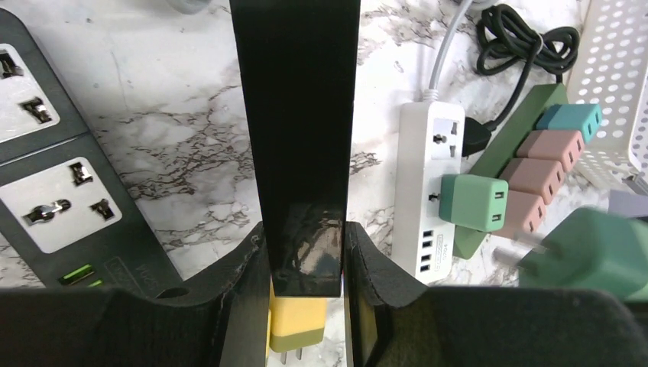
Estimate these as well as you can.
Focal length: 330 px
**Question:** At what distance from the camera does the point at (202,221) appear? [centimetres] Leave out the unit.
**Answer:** 21.1

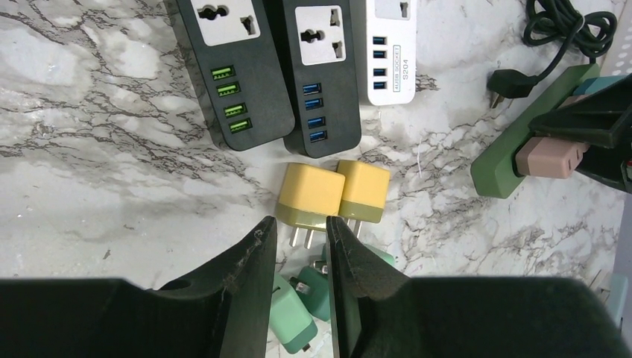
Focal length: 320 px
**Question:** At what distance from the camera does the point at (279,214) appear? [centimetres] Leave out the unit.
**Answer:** 23.6

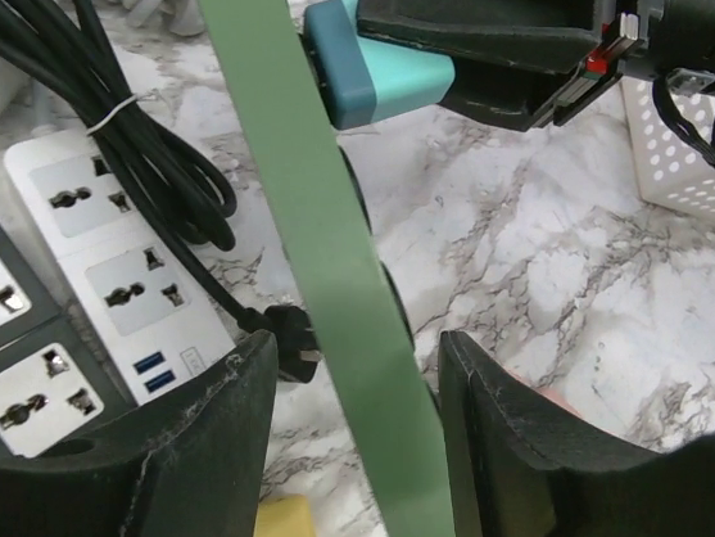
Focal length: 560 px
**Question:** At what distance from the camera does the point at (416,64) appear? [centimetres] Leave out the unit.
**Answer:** 19.6

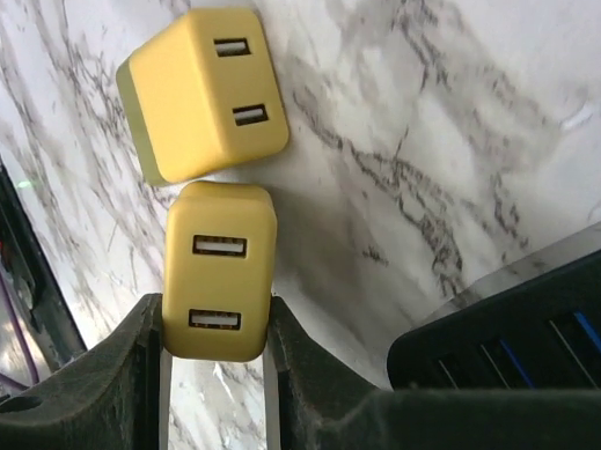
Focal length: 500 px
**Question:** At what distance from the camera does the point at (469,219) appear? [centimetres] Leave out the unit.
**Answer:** 11.3

